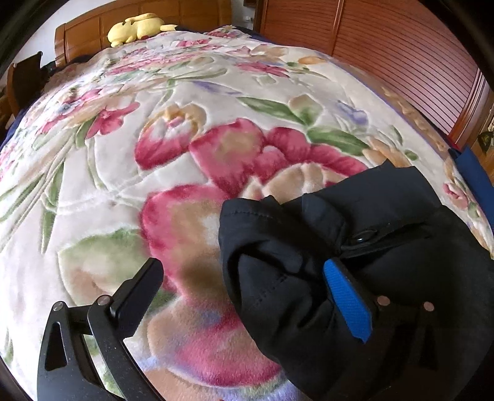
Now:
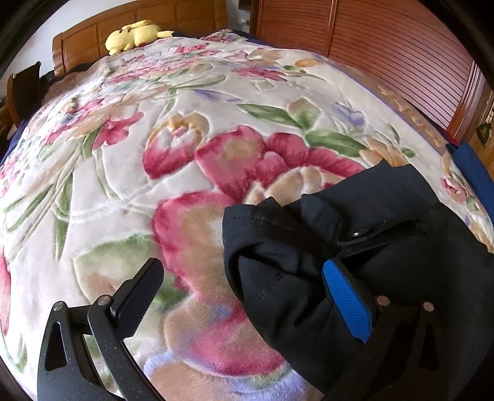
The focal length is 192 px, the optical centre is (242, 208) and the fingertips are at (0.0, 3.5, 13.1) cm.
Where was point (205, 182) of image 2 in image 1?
[198, 175]
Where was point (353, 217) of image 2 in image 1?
[355, 216]
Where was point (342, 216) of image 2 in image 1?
[345, 219]
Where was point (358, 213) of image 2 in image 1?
[360, 212]
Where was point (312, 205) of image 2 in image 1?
[313, 206]
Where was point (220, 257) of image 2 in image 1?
[212, 257]
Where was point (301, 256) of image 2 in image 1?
[305, 257]
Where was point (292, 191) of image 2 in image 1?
[292, 189]
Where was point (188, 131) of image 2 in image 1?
[184, 121]
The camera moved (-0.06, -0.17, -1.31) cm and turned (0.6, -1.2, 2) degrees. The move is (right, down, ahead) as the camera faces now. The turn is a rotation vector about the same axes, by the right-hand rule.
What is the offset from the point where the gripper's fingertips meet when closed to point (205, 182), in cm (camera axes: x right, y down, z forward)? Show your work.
In image 1: (198, 175)
Lens distortion: small
Without the rotation = (198, 175) rotated by (-0.6, 1.2, -2) degrees = (201, 179)
Disparity in x = 201 − 205 = -4 px, too small to triangulate
Estimated depth ≈ 17.7 cm
Right of the camera = (x − centre x) × depth ÷ focal length = (205 − 242) × 17.7 ÷ 192 = -3.4 cm
Down from the camera = (y − centre y) × depth ÷ focal length = (182 − 208) × 17.7 ÷ 192 = -2.4 cm
Offset = (right, down, depth) − fingertips = (-3.4, -2.4, 17.7) − (0.0, 3.5, 13.1) = (-3.4, -5.9, 4.6) cm
Would the fingertips close on that exact spot? no
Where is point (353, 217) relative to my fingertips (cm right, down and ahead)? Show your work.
In image 1: (355, 216)
Lens distortion: too large to triangulate
Estimated depth ≈ 14.6 cm
Right of the camera ≈ 9.7 cm
Down from the camera ≈ 0.8 cm
Offset = (right, down, depth) − fingertips = (9.7, 0.8, 14.6) − (0.0, 3.5, 13.1) = (9.7, -2.7, 1.5) cm
Would the fingertips close on that exact spot? no
